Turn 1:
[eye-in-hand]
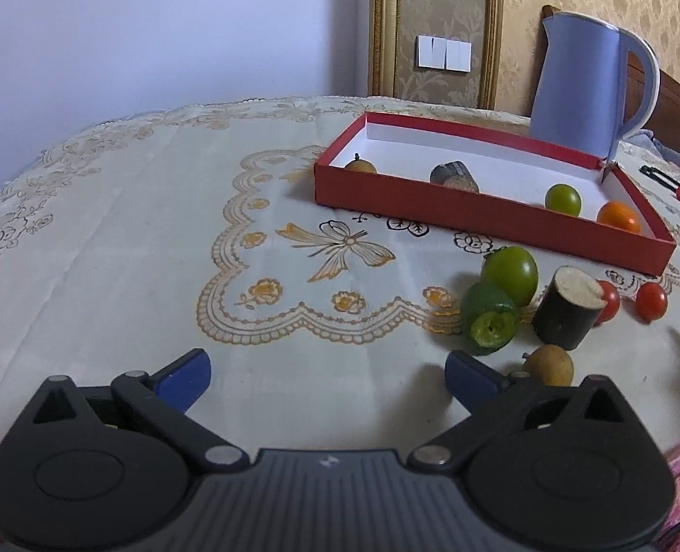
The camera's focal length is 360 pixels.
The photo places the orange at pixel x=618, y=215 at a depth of 22.7cm.
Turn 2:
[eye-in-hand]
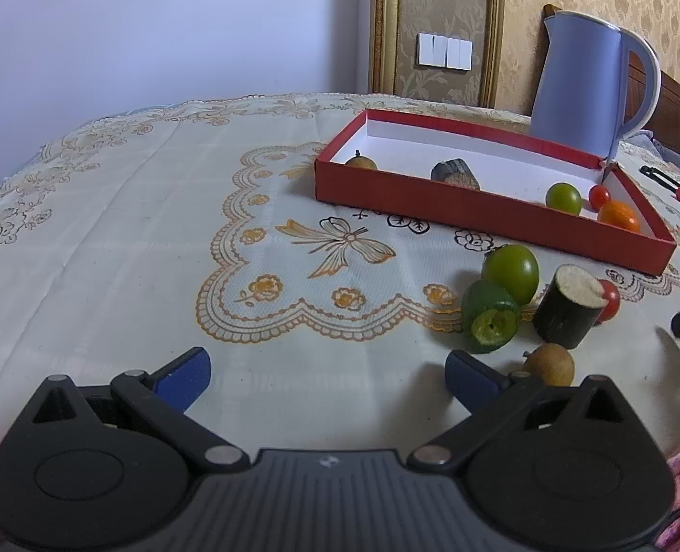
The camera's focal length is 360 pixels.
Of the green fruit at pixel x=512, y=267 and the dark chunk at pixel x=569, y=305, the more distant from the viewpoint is the green fruit.
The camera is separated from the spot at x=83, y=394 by 7.8cm.
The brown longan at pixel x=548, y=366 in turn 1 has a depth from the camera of 13.1cm.
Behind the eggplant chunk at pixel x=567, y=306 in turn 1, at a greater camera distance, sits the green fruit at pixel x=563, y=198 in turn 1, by 10.2cm.
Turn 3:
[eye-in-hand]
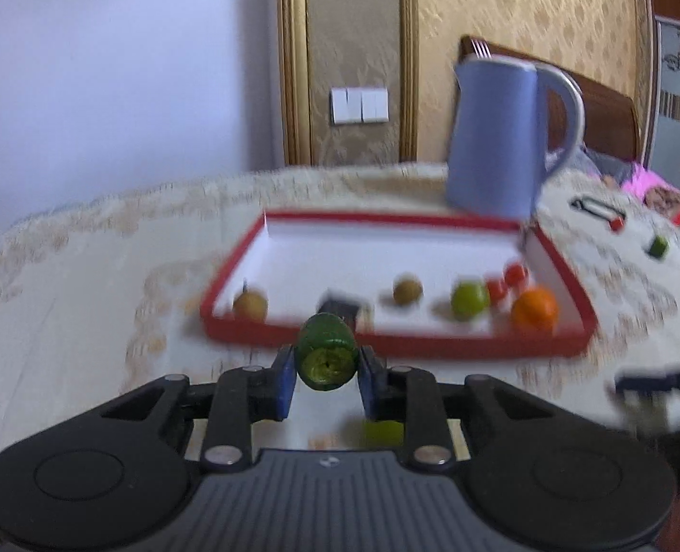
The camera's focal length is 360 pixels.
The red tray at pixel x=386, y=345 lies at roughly 24.0cm from the camera.
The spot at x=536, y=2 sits 99.9cm from the camera.
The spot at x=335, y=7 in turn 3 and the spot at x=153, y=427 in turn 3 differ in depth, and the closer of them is the spot at x=153, y=427 in turn 3.
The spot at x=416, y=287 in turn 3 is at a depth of 29.1cm.
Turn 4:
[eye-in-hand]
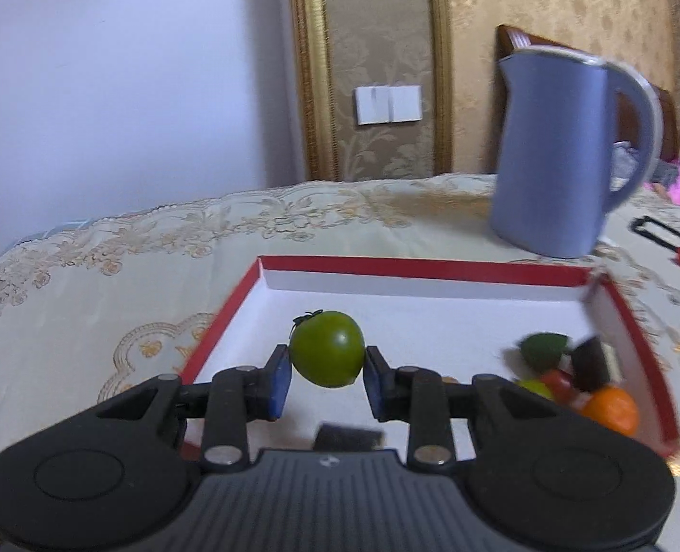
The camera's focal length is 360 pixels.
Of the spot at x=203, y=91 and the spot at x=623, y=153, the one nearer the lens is the spot at x=203, y=91.
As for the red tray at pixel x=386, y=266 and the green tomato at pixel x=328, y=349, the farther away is the red tray.
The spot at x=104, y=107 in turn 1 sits 71.1cm from the camera.
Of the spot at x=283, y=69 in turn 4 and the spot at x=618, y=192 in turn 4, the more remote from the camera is the spot at x=283, y=69 in turn 4.
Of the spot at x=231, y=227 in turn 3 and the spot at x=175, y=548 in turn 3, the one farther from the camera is the spot at x=231, y=227 in turn 3.
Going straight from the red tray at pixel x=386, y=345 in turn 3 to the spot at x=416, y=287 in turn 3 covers 7.1cm.
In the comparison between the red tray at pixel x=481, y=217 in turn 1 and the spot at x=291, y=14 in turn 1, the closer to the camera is the red tray at pixel x=481, y=217 in turn 1.
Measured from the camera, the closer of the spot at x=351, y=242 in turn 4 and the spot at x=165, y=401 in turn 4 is the spot at x=165, y=401 in turn 4.
